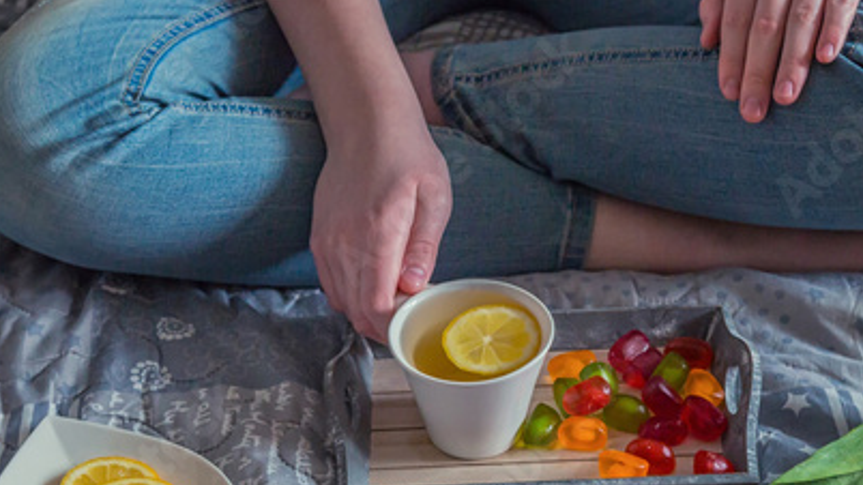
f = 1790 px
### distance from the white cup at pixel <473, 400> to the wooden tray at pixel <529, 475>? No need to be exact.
It's about 7 centimeters.

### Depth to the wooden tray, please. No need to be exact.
About 99 centimeters from the camera.

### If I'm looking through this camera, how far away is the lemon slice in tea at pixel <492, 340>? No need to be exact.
The lemon slice in tea at pixel <492, 340> sits about 96 centimeters away.

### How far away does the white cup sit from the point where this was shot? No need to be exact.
Estimated at 95 centimeters.

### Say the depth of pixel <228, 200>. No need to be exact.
Around 109 centimeters.

